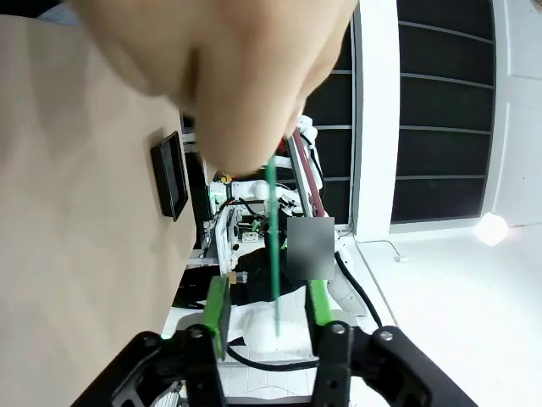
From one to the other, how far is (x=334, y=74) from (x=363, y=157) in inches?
54.41

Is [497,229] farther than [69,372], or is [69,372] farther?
[497,229]

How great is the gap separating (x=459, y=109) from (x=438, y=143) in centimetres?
74.0

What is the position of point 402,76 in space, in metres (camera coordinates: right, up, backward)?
(2.095, 2.083, -4.268)

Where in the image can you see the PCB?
(273, 230)

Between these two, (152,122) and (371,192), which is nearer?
(152,122)

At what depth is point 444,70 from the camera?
416.7 centimetres

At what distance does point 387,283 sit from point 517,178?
3.056 m

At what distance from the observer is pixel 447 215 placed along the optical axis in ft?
17.704

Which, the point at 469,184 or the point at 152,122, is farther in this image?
the point at 469,184

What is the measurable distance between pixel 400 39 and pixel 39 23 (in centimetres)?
500.9

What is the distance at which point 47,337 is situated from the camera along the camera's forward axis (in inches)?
9.67

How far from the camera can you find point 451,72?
4167 mm

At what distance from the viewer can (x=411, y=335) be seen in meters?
3.262

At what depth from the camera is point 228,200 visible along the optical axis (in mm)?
2013

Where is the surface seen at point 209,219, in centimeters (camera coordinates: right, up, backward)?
(-40.0, -7.3, -198.3)

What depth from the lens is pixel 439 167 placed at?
4.956 meters

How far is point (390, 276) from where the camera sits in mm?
4304
